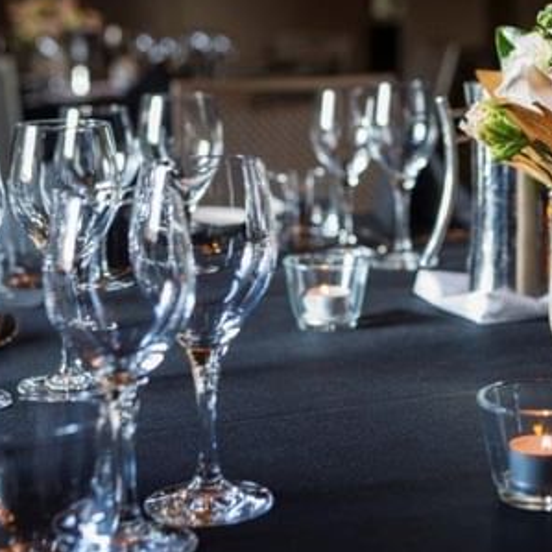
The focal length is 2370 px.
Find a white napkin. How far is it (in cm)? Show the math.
Pixel: (477, 301)
Edge pixels: (414, 285), (547, 314)
Span in pixels = √((547 − 414)² + (314 − 285)²) = 136 px
Actual span ≈ 10.1 cm
Depth = focal length × actual span / span in pixels = 2370 × 10.1 / 136 = 176.0 cm
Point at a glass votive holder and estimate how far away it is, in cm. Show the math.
Pixel: (541, 440)
Edge pixels: (540, 381), (545, 510)
Span in pixels = √((545 − 540)² + (510 − 381)²) = 129 px
Actual span ≈ 7.1 cm
Depth = focal length × actual span / span in pixels = 2370 × 7.1 / 129 = 130.4 cm
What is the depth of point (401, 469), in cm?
136.7
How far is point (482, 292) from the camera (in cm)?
177.7
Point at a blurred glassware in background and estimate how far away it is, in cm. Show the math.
Pixel: (401, 154)
Edge pixels: (401, 82), (401, 270)
Span in pixels = 270 − 82 = 188 px
Actual span ≈ 16.3 cm
Depth = focal length × actual span / span in pixels = 2370 × 16.3 / 188 = 205.5 cm
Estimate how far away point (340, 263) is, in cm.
171.4
